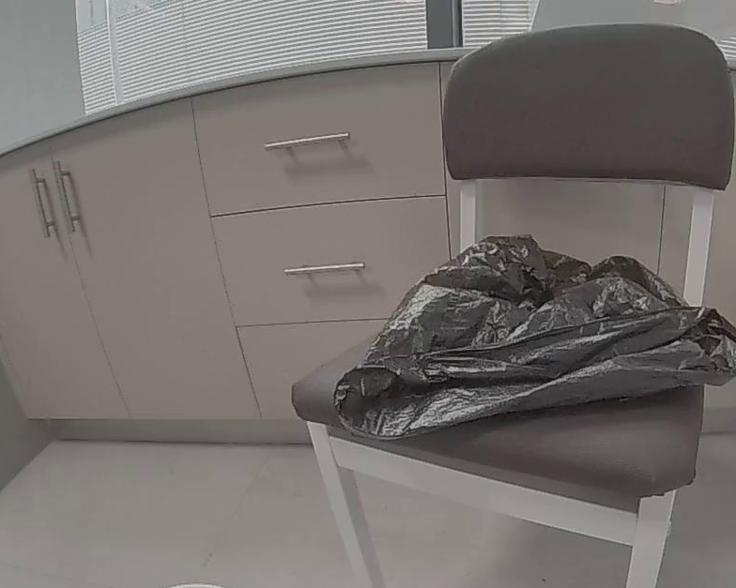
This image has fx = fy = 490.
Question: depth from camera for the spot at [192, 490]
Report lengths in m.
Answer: roughly 1.056 m

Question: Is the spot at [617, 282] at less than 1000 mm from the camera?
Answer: yes

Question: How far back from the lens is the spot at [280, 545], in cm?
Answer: roughly 85.5 cm

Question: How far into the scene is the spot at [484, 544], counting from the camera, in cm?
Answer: roughly 76.1 cm

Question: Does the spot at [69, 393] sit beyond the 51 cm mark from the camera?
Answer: yes

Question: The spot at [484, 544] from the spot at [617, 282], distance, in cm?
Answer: roughly 54.1 cm

